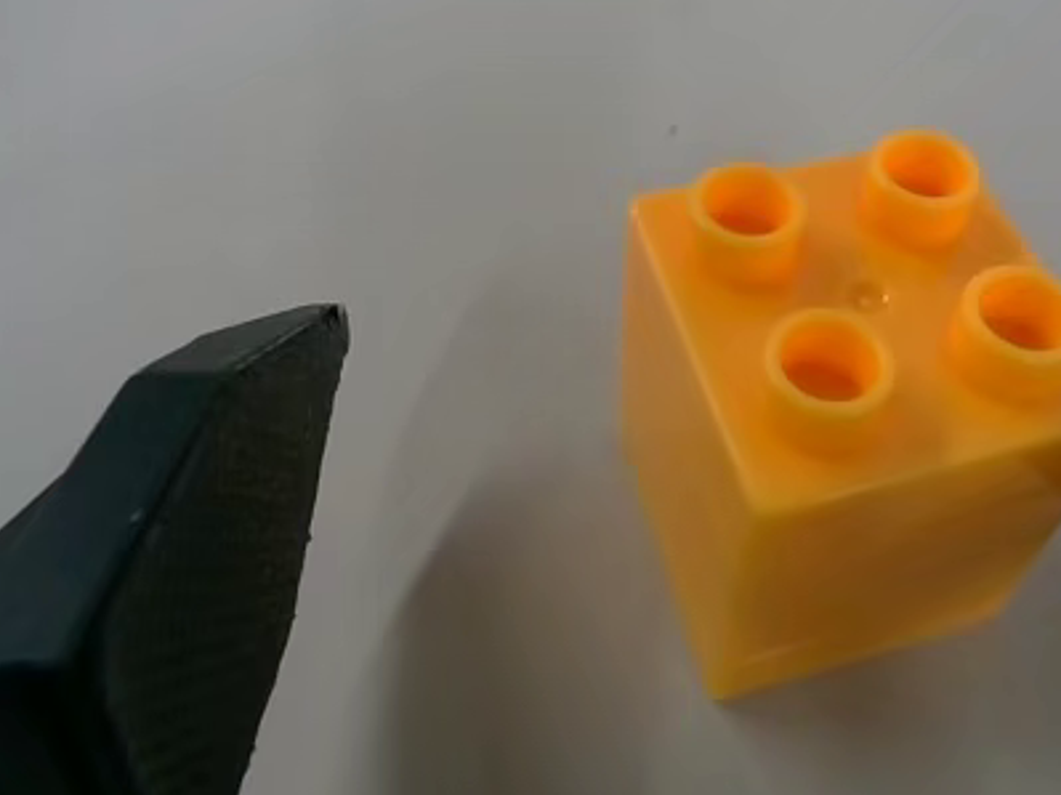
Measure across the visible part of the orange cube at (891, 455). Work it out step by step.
Actual size ≈ 4.6 cm
Opposite edges: (793, 170), (952, 630)
Size in pixels = √((952 − 793)² + (630 − 170)²) = 487 px
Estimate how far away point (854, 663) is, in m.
0.098
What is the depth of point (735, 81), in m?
0.157
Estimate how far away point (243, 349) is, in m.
0.079
